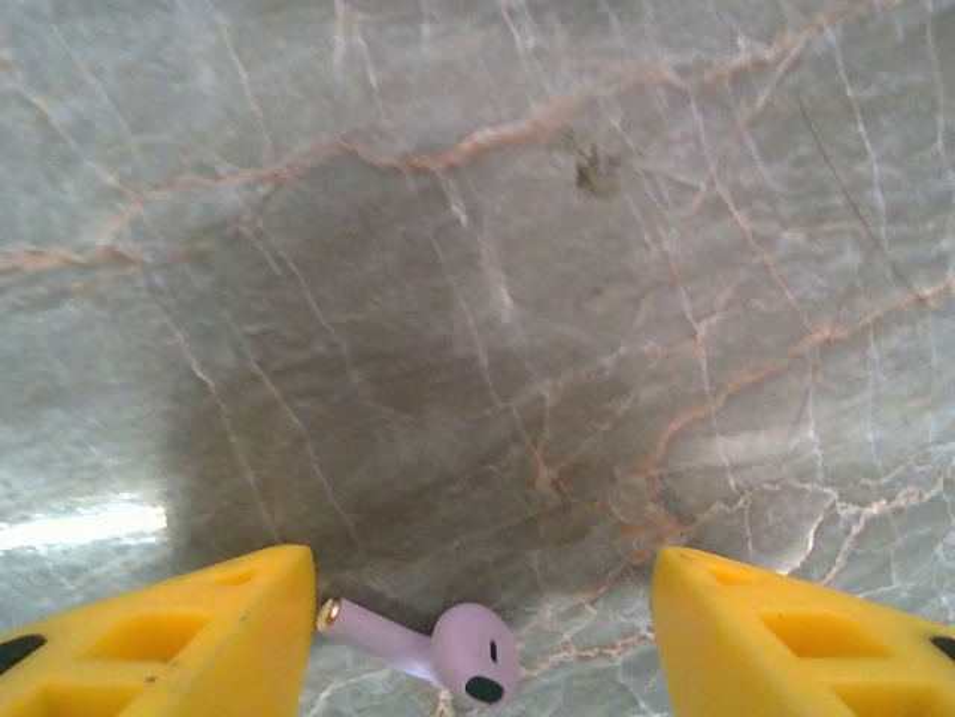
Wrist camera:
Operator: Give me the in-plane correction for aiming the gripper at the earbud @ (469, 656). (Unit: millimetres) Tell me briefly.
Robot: About 3 millimetres to the left and 11 millimetres down.
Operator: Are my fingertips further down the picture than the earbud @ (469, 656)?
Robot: No.
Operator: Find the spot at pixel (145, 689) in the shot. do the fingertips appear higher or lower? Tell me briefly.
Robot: The fingertips are higher in the shot.
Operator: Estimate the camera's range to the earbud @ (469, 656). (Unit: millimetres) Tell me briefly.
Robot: It's 92 millimetres away.
